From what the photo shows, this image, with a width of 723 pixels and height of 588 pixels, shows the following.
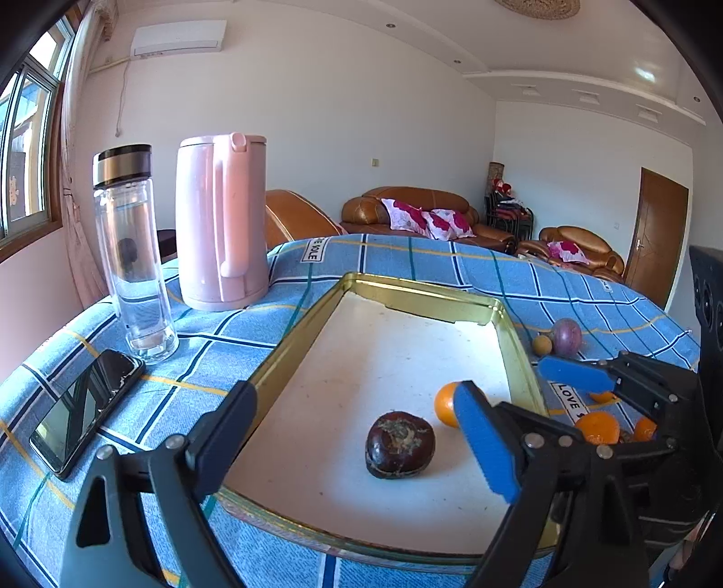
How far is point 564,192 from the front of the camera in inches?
114.32

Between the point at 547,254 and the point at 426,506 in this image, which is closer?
the point at 426,506

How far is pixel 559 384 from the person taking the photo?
0.765ft

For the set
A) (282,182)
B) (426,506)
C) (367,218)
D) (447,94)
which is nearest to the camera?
(426,506)

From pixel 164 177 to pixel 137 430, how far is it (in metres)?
2.300

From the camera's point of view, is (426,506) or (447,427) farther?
(447,427)

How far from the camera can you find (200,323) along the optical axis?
0.297m

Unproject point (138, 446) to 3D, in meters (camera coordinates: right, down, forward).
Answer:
(-0.162, 0.103, 0.142)

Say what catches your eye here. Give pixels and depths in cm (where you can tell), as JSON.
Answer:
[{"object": "phone", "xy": [86, 407]}, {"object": "clear glass bottle", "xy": [133, 253]}, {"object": "dark brown fruit", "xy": [400, 445], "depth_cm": 14.6}, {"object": "gold-rimmed tin tray", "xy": [289, 357], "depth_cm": 21.5}, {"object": "pink kettle", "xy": [219, 221], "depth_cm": 26.9}, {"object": "orange", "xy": [445, 405], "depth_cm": 18.4}]

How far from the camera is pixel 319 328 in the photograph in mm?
280

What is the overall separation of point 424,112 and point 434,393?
3587 mm

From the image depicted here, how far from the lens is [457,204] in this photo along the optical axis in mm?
3185

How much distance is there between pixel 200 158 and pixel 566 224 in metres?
4.437

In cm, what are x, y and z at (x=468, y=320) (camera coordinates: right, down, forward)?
(14.3, 1.4, 32.1)

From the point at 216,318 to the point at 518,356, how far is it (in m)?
0.329

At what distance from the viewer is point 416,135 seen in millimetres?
2774

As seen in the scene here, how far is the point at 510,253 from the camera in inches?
120.99

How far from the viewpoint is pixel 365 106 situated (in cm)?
229.5
